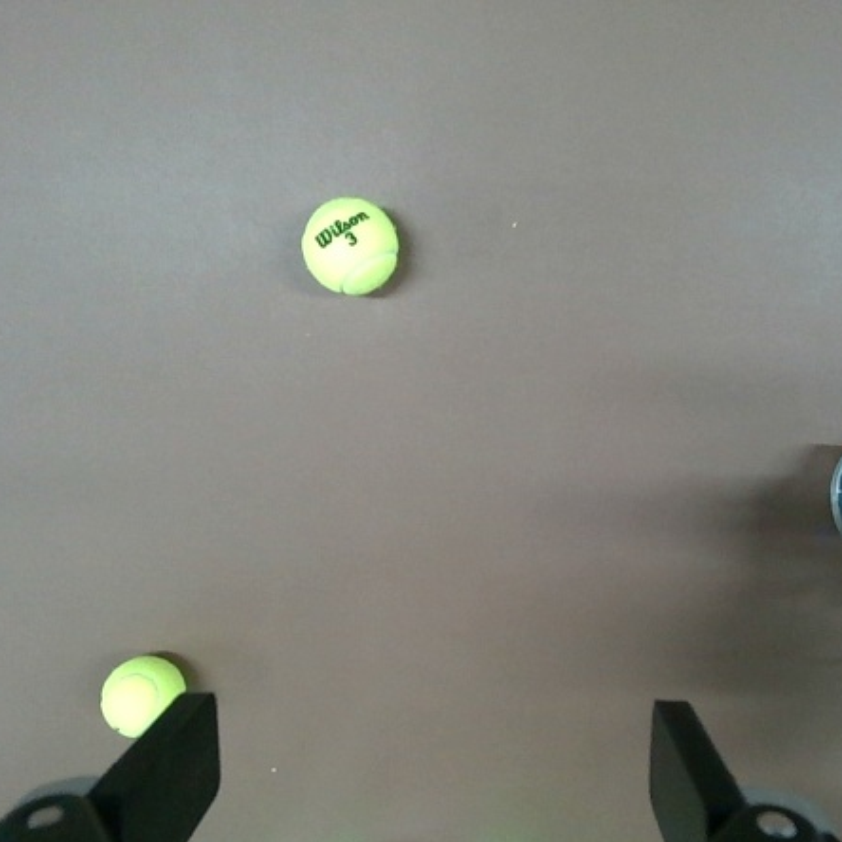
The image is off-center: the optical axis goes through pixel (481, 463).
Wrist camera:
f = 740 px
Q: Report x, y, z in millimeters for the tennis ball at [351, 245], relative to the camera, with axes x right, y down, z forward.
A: (-91, -152, 514)
